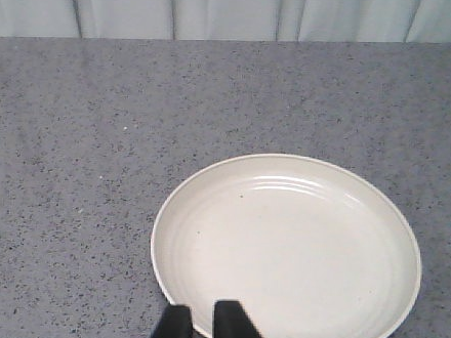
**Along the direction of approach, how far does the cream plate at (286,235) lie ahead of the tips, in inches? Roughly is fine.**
Approximately 11 inches.

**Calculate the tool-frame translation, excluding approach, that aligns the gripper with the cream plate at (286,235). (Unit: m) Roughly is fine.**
Move the gripper 0.08 metres to the right and 0.10 metres down.

